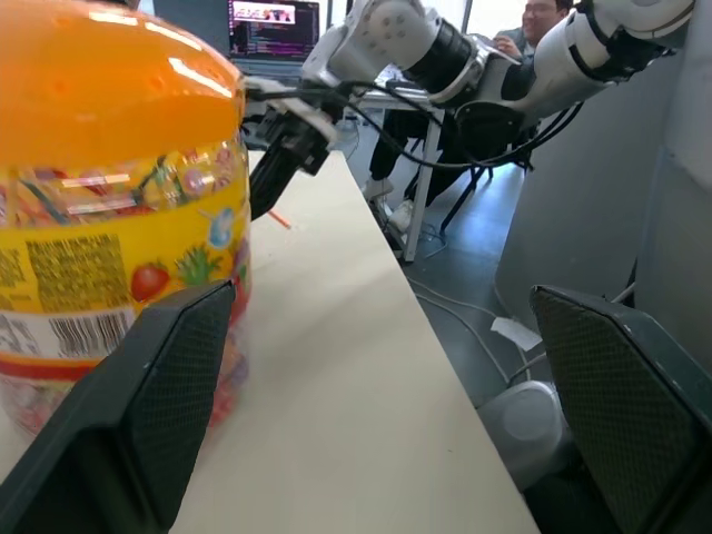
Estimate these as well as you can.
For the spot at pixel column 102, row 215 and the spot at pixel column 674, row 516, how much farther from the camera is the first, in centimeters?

9.2cm.

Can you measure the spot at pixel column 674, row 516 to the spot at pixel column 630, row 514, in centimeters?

0.7cm.

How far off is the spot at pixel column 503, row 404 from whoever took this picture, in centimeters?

45.1cm.

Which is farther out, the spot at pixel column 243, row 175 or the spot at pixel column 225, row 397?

The spot at pixel column 225, row 397.

